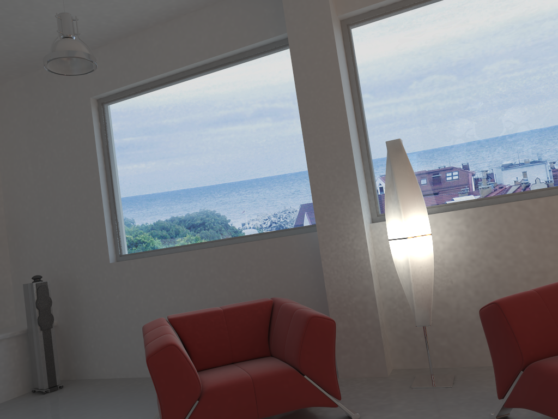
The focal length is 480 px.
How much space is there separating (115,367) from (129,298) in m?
0.75

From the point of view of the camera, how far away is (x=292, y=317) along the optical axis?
10.5 ft

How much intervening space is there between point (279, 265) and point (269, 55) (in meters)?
1.96

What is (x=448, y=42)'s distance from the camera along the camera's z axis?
3918mm

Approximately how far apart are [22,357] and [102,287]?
106 centimetres

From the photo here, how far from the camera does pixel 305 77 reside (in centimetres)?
405

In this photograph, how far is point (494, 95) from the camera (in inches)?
149

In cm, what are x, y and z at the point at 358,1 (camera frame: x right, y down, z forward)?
(67, -176, 408)

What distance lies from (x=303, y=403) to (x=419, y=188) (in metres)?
1.70

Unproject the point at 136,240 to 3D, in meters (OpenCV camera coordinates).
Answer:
(-1.51, 0.33, 5.13)

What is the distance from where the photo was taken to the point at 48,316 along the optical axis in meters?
4.95

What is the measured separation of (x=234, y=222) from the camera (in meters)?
4.67

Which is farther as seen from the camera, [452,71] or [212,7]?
[212,7]

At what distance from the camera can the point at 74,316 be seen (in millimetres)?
5298

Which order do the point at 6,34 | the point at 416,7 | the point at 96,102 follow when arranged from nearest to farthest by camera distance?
the point at 416,7 < the point at 6,34 < the point at 96,102

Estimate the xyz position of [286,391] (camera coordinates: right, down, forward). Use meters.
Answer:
(0.04, 1.07, 2.85)

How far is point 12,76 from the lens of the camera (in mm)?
5590

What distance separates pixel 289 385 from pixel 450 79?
269cm

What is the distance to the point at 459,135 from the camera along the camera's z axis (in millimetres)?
3881

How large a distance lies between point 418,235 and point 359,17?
6.58ft

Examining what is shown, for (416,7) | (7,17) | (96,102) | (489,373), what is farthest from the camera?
(96,102)

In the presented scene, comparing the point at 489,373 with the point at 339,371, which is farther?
the point at 339,371

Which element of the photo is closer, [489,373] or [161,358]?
[161,358]
